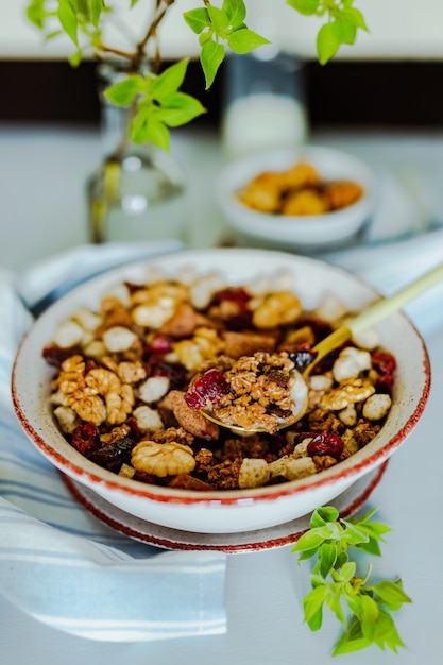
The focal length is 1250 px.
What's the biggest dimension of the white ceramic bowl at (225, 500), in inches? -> 7 in end to end.
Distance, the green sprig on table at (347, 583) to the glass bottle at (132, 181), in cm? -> About 29 cm apart.
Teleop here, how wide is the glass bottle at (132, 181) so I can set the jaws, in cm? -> 5 cm or so.
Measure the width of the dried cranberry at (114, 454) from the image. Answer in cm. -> 1 cm
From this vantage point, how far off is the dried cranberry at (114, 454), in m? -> About 0.51 m.
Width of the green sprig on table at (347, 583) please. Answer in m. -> Maybe 0.04 m.
